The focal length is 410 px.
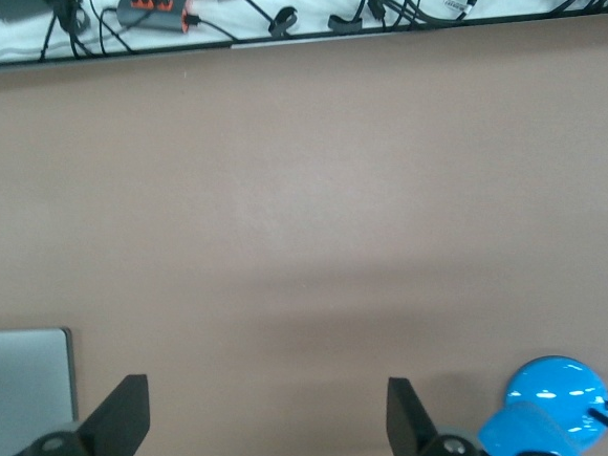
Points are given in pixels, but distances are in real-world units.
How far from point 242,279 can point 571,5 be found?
591mm

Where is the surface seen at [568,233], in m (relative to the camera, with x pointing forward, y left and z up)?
(0.566, -0.369, -0.008)

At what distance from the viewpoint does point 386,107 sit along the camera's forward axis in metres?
0.575

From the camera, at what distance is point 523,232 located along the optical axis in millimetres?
568

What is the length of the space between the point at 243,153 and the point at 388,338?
33.5 centimetres

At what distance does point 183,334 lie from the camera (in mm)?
588

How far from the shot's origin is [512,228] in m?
0.569

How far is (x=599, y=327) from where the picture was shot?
565mm

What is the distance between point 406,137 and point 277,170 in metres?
0.187

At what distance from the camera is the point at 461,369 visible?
0.572 metres

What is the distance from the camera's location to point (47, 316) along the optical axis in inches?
23.49

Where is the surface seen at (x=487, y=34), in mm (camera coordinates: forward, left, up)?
(569, -255, 269)

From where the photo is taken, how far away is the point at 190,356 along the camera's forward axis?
0.588m

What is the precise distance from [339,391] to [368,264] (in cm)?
18.8

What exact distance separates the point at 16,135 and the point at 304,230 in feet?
1.486

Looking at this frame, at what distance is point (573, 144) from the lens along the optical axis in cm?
56.5

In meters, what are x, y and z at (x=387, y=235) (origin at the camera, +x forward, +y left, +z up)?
(0.576, -0.118, -0.011)

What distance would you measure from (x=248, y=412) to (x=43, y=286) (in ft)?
1.181
